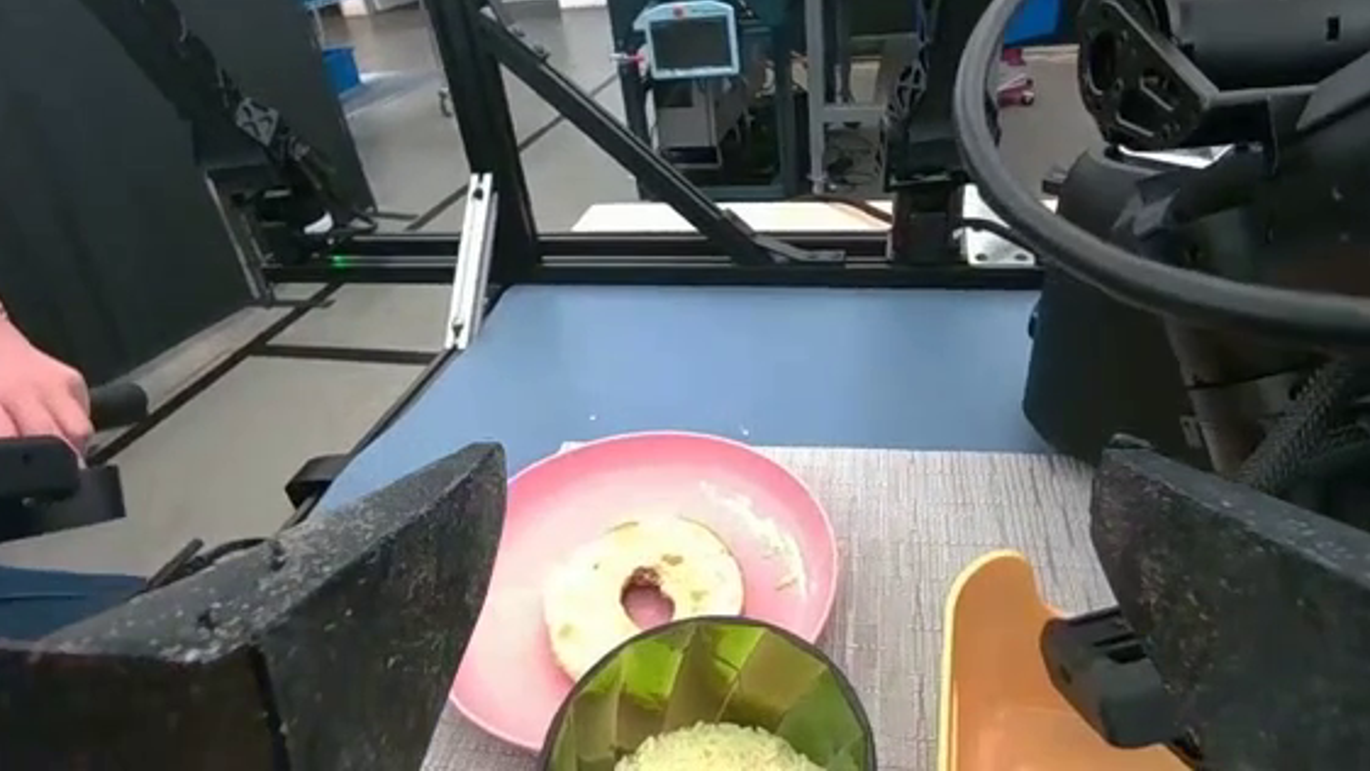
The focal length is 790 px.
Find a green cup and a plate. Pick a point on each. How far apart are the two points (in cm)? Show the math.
Green cup: at (720, 669), depth: about 24.4 cm
Plate: at (639, 476), depth: about 44.0 cm
Gap in the image plane: about 5.0 cm
Depth gap = 44.0 - 24.4 = 19.6 cm
Distance = sqrt(gap in the image plane^2 + depth gap^2) = sqrt(5.0^2 + 19.6^2) = 20.2 cm
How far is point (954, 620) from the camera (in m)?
0.266
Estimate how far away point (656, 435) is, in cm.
44.4
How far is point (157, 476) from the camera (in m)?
1.948
